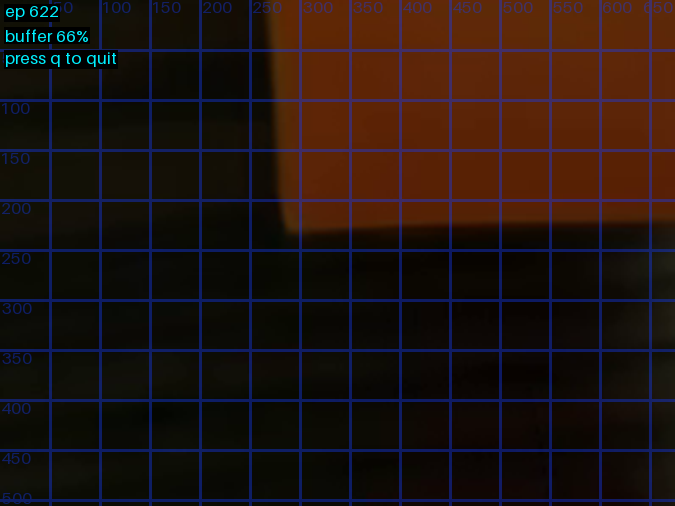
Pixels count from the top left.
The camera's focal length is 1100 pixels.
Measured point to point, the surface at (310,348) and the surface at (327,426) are 7 mm apart.
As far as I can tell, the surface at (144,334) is 92 mm from the camera.
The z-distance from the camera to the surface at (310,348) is 91 mm.
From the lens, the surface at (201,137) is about 86 mm away.
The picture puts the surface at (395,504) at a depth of 95 mm.
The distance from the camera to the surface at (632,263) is 85 mm.
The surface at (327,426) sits 93 mm from the camera.
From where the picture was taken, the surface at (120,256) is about 90 mm away.
